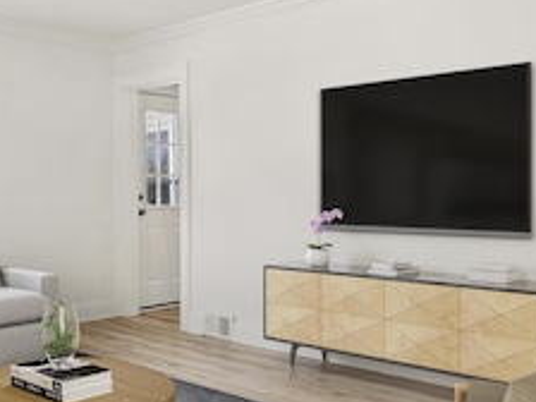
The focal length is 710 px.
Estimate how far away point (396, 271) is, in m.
4.270
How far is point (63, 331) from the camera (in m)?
2.902
